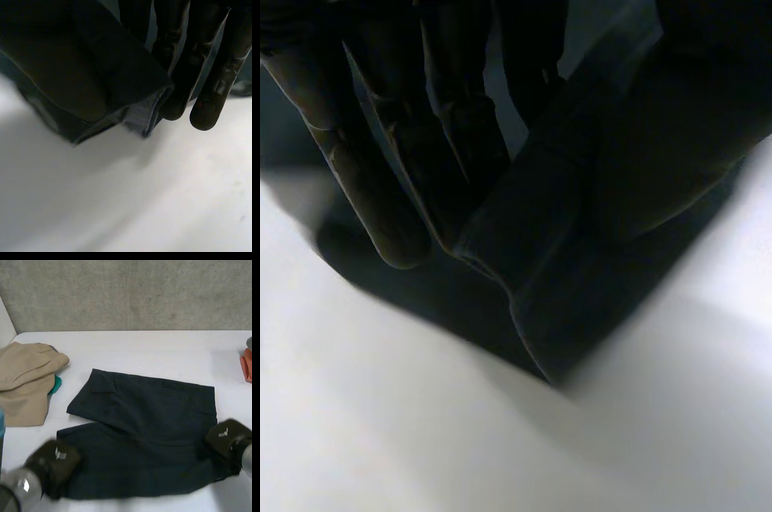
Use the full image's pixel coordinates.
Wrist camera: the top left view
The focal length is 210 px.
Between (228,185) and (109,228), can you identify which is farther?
(228,185)

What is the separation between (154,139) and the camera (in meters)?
0.194

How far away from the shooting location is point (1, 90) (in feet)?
0.506

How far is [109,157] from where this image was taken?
170mm

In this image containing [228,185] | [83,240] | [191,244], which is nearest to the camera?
[83,240]

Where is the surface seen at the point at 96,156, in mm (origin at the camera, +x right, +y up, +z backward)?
(-23, -24, -165)

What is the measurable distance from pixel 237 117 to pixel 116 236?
21.0cm

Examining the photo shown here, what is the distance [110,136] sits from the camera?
0.176 meters

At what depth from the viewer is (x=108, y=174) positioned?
6.45 inches

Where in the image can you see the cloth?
(127,77)

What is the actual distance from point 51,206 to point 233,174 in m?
0.187

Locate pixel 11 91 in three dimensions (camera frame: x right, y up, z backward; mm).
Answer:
(-84, 25, -157)

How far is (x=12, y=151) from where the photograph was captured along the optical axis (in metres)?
0.143

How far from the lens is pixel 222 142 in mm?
232

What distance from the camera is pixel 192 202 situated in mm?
187

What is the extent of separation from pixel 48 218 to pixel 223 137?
19.7cm

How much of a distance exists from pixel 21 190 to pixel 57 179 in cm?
2.3
